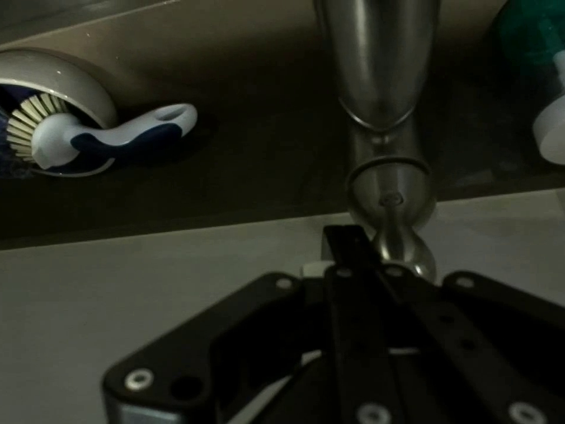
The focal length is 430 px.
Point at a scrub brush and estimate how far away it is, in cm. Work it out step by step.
Pixel: (47, 134)
Edges: (7, 128), (176, 141)
Span in the image = √((176 − 7)² + (141 − 128)²) = 169 px
True span ≈ 13.7 cm
Depth = focal length × true span / span in the image = 430 × 13.7 / 169 = 34.9 cm
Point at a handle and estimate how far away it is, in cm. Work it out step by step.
Pixel: (160, 127)
Edges: (73, 146), (197, 120)
Span in the image = √((197 − 73)² + (146 − 120)²) = 127 px
True span ≈ 10.7 cm
Depth = focal length × true span / span in the image = 430 × 10.7 / 127 = 36.2 cm
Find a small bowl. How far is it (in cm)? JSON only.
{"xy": [34, 71], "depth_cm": 33.9}
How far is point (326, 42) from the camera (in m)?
0.12
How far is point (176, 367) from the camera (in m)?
0.09
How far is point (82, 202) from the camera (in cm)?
44.0
